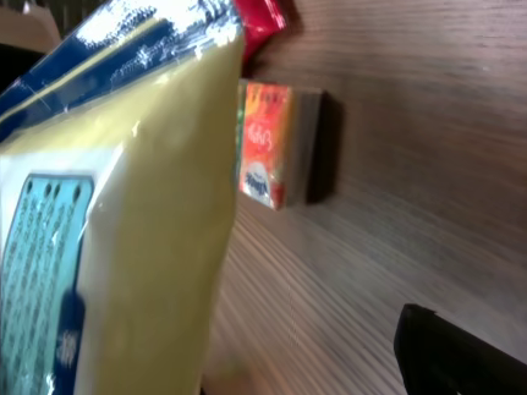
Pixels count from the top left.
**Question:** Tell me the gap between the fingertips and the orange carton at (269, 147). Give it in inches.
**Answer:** 6.2 in

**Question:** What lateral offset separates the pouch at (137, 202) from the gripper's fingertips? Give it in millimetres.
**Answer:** left by 11 mm

